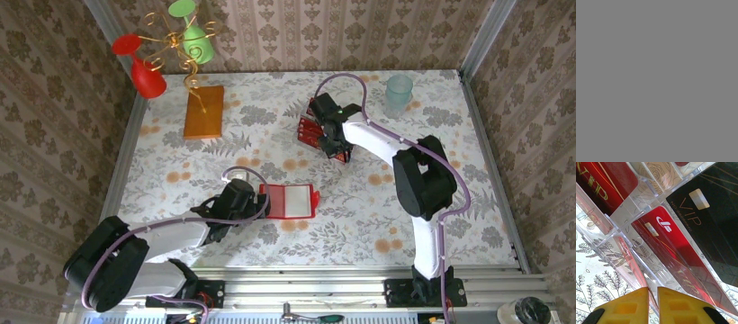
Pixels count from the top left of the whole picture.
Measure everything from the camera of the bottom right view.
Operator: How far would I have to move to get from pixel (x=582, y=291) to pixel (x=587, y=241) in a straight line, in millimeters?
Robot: 51
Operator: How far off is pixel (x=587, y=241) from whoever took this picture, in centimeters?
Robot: 12.3
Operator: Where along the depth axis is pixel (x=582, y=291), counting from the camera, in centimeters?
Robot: 12.9
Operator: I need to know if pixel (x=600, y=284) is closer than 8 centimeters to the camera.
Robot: no
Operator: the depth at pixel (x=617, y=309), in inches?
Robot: 2.6
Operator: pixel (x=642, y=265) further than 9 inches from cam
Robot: no
